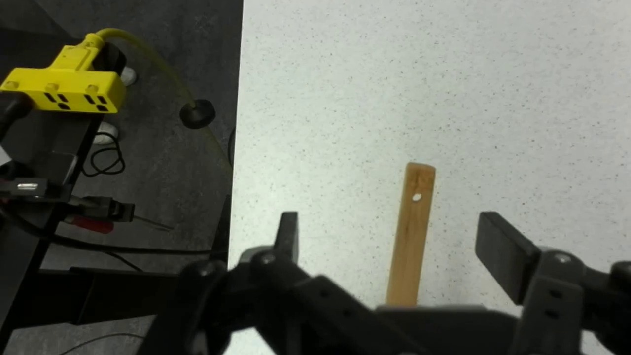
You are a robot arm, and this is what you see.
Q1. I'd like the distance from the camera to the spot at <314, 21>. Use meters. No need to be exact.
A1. I'd say 0.40 meters.

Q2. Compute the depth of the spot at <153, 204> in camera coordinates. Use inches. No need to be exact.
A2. Depth: 49 inches.

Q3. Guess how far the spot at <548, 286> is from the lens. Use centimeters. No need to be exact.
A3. Approximately 9 centimeters.

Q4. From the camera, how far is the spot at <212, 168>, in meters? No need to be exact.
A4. It's roughly 1.26 meters from the lens.

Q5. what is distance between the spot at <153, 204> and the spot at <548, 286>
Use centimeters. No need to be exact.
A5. ~130 centimeters

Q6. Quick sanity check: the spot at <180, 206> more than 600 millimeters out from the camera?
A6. yes

